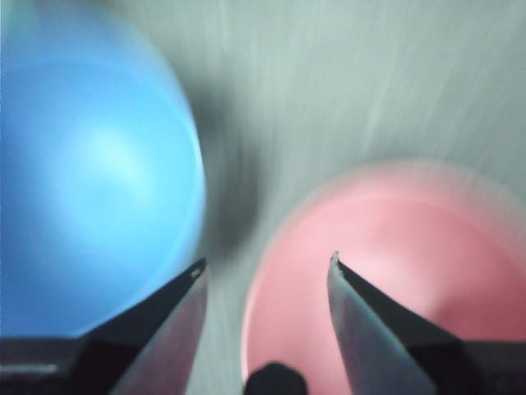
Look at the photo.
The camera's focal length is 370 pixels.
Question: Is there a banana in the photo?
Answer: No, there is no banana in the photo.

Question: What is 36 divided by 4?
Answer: 36 divided by 4 is 9.

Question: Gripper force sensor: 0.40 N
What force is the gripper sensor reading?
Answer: The gripper force sensor reads 0.40 N.

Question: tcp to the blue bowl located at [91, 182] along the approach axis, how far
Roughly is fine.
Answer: About 11 cm along the axis.

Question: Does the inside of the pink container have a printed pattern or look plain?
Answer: It looks plain, with no printed pattern.

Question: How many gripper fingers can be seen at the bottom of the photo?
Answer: Two gripper fingers can be seen.

